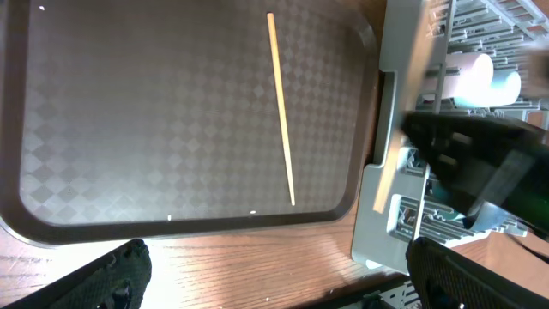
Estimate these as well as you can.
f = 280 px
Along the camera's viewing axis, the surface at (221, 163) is 12.6 in out.
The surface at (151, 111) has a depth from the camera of 10.7 in.
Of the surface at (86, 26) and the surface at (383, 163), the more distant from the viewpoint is the surface at (383, 163).
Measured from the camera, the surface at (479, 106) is 19.7 in away.
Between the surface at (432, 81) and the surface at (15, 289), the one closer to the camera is the surface at (15, 289).
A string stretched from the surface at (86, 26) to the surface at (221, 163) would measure 7.0 in.
